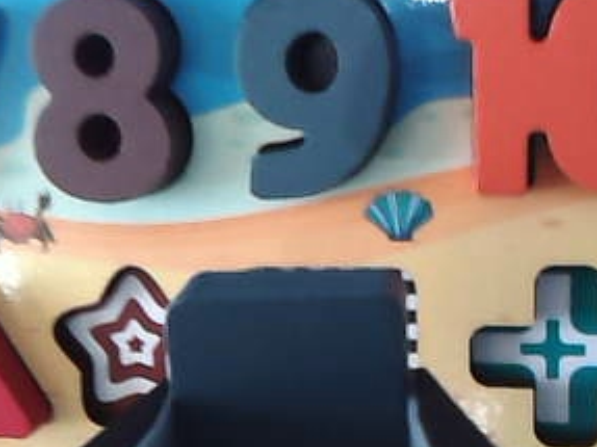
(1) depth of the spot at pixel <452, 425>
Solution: Its depth is about 9.8 centimetres.
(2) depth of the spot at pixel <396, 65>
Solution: Its depth is about 17.1 centimetres.
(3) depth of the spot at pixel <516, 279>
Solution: Its depth is about 17.8 centimetres.
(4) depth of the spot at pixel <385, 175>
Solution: Its depth is about 18.0 centimetres.
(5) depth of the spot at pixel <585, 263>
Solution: Its depth is about 17.4 centimetres.
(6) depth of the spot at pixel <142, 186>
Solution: Its depth is about 18.5 centimetres.
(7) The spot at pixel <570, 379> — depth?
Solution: Roughly 18.2 centimetres.
